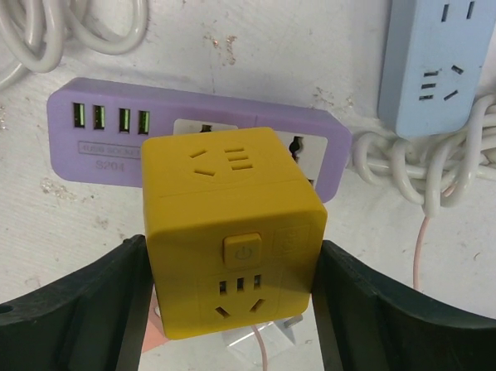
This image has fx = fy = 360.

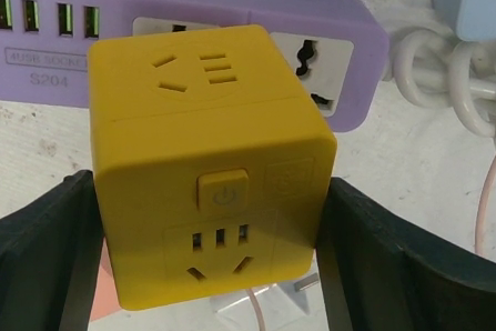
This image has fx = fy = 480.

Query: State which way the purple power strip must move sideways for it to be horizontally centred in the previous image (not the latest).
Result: right
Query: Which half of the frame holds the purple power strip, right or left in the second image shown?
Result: left
